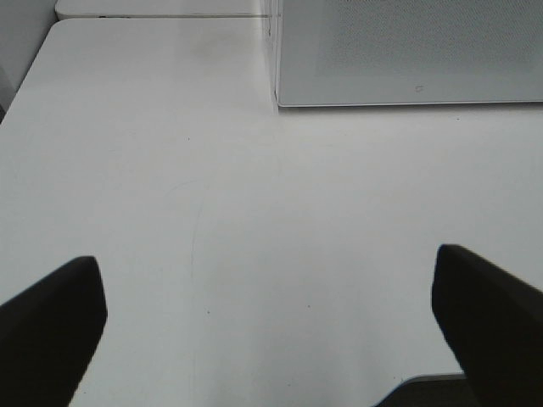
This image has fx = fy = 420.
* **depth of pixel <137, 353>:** 35 centimeters
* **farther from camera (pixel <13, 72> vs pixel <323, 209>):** pixel <13, 72>
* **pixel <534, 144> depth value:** 52 centimeters
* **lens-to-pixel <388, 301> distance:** 39 centimeters
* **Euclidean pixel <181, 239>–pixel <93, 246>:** 9 centimeters
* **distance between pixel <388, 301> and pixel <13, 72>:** 55 centimeters
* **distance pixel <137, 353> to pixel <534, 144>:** 51 centimeters
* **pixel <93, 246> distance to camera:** 42 centimeters
